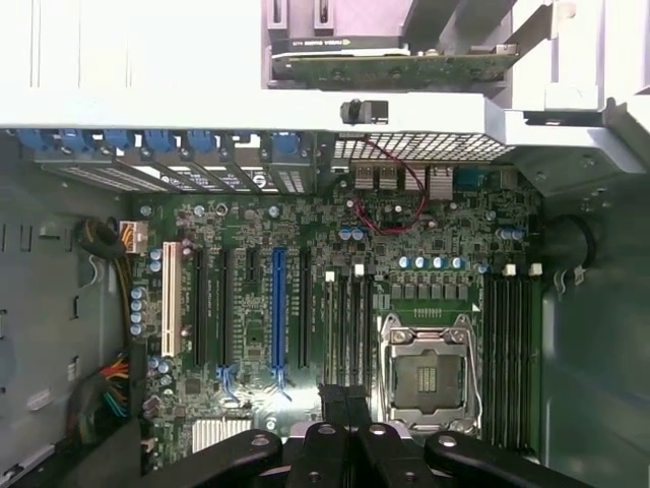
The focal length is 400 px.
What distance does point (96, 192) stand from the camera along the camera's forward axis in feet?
0.91

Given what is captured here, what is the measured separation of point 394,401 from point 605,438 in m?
0.14

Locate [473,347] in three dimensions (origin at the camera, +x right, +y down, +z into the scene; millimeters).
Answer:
(119, 78, 316)

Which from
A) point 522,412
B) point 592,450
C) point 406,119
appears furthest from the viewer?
point 522,412

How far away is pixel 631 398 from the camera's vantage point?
228 millimetres

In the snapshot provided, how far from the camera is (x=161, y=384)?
31.4cm

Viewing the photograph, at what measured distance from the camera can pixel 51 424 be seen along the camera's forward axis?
9.17 inches

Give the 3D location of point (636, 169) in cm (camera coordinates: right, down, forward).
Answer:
(14.5, -3.7, 18.4)

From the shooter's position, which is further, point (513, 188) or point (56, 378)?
point (513, 188)

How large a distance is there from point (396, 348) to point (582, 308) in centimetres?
13.3

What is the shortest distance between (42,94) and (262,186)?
14.3 centimetres

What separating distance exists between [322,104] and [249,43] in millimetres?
202

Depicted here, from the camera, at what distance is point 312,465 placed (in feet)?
0.29

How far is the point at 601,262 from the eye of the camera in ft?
0.83

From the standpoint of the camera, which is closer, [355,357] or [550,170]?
[550,170]

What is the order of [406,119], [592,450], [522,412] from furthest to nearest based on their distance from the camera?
[522,412]
[592,450]
[406,119]

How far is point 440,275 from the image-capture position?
0.32 meters

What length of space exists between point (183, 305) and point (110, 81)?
0.19 metres

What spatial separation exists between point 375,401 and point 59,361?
0.723 ft

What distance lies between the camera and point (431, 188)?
0.951 ft

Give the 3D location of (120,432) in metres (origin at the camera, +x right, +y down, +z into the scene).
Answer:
(-0.136, 0.122, 0.264)

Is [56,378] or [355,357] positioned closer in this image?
[56,378]

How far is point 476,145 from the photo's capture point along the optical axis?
244 mm
